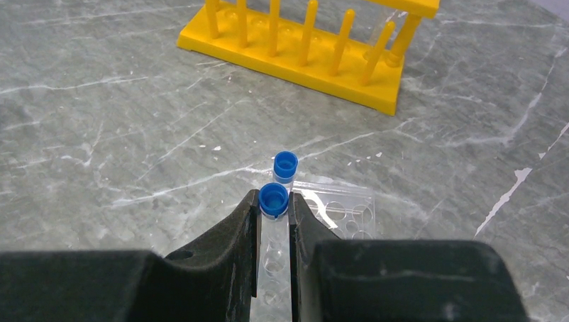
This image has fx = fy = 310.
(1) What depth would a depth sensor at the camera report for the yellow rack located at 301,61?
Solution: 304 mm
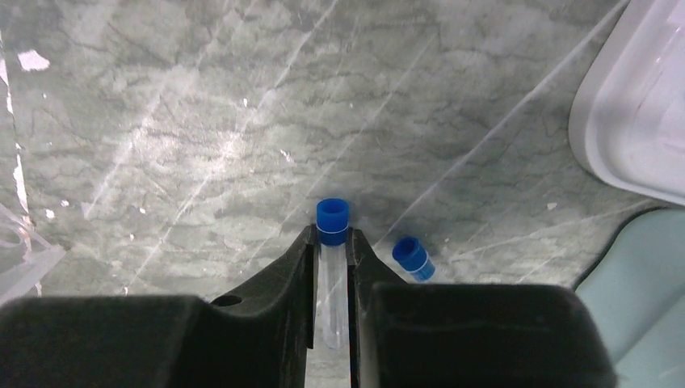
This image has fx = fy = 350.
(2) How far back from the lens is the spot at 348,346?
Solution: 190 mm
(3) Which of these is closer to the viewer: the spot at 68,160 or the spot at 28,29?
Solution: the spot at 28,29
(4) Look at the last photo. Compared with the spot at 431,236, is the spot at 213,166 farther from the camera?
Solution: no
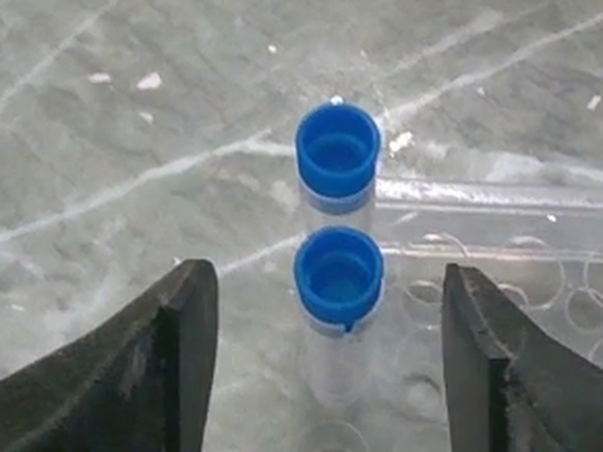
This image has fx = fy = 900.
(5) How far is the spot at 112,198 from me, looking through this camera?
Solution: 227 mm
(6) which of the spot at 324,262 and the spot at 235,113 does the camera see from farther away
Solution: the spot at 235,113
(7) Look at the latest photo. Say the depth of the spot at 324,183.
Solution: 135 mm
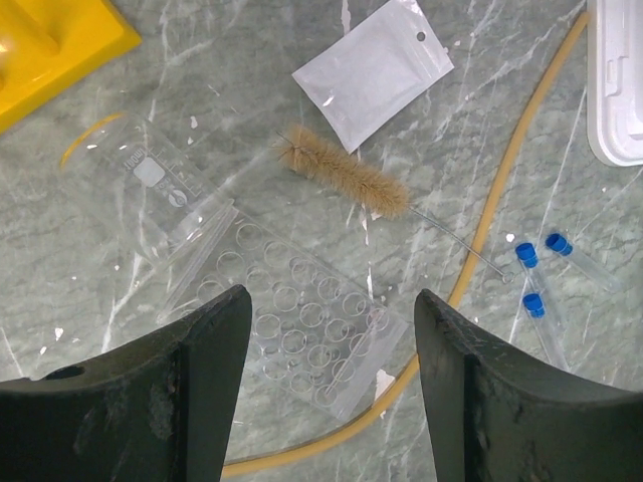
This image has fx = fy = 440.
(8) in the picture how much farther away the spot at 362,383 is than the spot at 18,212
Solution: 66 mm
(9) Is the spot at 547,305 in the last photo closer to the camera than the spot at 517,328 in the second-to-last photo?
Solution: no
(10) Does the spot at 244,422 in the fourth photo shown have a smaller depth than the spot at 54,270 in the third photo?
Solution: no
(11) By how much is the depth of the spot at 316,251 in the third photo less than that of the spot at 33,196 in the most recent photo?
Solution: 113 mm
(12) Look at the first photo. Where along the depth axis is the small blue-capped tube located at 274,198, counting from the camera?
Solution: 137 mm
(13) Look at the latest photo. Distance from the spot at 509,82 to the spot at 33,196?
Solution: 314 mm
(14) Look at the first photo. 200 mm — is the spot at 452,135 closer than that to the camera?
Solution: no
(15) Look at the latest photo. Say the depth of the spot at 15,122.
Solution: 237 mm
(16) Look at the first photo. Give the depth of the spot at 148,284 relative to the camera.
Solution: 36 mm
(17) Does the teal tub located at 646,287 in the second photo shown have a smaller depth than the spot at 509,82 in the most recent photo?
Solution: yes
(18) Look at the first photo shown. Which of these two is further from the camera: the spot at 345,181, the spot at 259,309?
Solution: the spot at 345,181
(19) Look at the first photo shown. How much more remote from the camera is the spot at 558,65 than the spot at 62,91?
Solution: 77 mm
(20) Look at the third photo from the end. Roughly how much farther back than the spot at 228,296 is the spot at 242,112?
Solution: 47 mm
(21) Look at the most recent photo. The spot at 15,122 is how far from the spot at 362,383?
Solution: 262 mm
